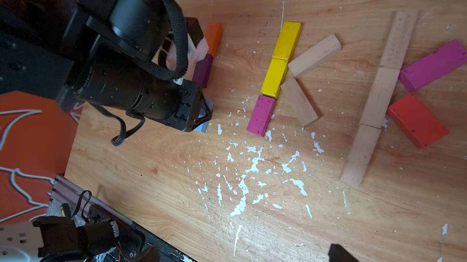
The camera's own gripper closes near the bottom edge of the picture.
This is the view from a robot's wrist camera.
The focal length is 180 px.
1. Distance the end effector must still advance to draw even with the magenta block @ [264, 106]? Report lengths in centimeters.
23.5 centimeters
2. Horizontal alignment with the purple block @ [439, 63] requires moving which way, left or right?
Right
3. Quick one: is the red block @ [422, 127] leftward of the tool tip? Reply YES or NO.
NO
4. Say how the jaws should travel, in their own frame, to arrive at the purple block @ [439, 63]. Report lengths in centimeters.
Right: 23.5 centimeters, up: 8.3 centimeters, forward: 17.9 centimeters
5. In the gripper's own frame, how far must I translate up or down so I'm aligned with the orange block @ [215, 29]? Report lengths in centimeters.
Up: 13.8 centimeters
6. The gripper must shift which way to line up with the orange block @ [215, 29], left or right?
Left
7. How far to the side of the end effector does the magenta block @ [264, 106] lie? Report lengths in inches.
Right: 1.2 inches
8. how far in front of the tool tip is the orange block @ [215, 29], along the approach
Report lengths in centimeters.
36.1 centimeters
